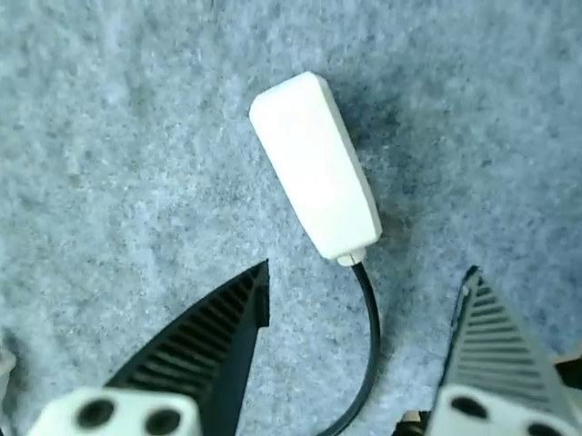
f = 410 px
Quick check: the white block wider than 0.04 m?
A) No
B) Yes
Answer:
A) No
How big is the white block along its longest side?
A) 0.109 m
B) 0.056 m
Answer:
B) 0.056 m
